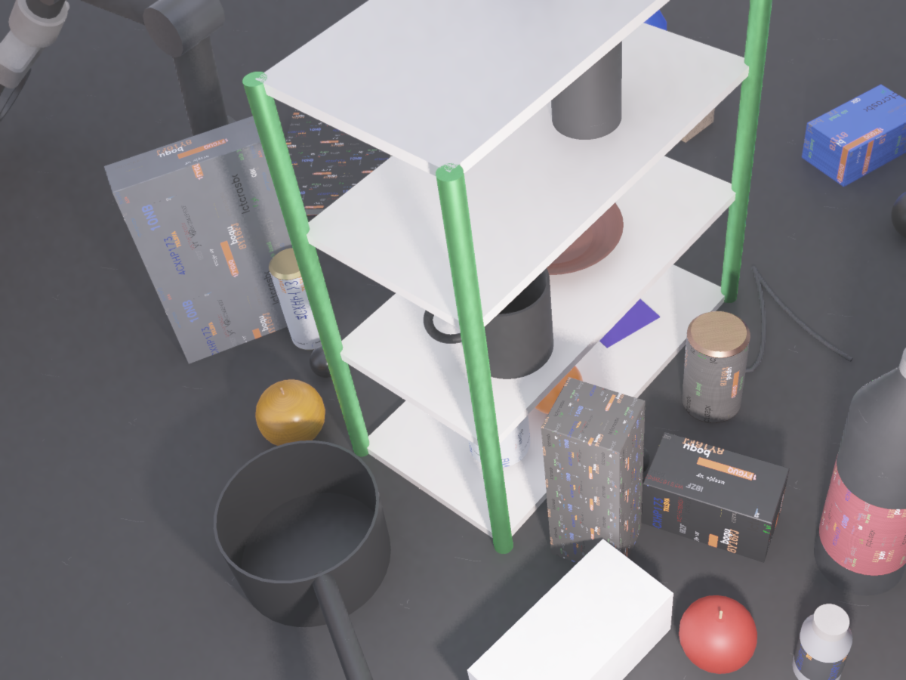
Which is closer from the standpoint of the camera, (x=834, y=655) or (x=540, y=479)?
(x=834, y=655)

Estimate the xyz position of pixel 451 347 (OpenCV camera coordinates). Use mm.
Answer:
(-2, 8, 1123)

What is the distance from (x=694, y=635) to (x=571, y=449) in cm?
21.1

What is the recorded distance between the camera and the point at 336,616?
1017 millimetres

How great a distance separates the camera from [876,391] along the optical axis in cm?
92.3

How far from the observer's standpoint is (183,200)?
48.13 inches

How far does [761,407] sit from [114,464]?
75.5 centimetres

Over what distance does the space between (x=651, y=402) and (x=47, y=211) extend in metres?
0.941

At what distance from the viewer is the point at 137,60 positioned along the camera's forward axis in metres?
1.873

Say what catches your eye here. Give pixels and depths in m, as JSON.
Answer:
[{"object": "box", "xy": [593, 469], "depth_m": 1.000}]

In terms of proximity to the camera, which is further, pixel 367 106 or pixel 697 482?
pixel 697 482

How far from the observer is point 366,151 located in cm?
161.6

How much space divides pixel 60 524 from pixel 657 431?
0.685 m

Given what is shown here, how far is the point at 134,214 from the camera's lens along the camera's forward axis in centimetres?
120.9

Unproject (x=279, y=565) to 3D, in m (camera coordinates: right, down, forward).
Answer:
(-0.185, 0.241, 1.177)

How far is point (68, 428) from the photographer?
134.3 centimetres

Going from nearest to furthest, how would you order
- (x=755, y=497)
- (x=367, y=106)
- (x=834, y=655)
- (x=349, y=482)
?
(x=367, y=106), (x=834, y=655), (x=755, y=497), (x=349, y=482)

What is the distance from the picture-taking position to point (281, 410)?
4.050 ft
